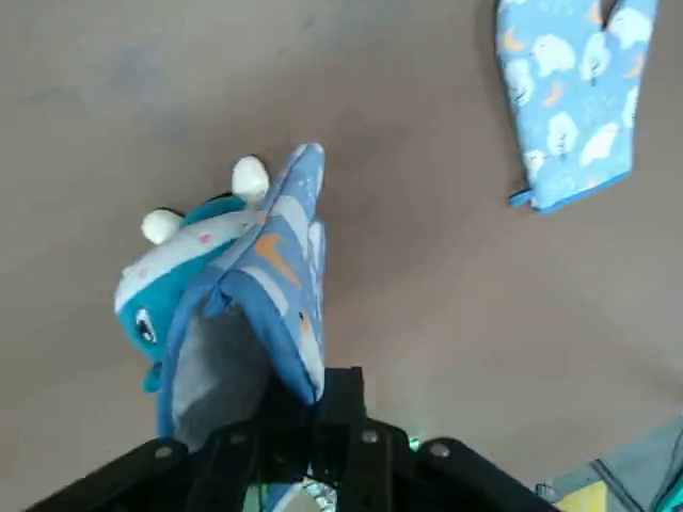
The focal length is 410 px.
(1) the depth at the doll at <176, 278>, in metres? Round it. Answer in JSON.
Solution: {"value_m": 0.28}
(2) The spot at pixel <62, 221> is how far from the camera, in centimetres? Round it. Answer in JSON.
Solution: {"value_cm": 40}
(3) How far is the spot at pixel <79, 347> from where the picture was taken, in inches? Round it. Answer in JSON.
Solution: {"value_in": 18}
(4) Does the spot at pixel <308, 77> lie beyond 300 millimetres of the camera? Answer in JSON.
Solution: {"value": true}
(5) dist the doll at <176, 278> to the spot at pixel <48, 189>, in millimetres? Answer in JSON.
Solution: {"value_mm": 210}
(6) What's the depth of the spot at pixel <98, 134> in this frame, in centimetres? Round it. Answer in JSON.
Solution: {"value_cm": 37}
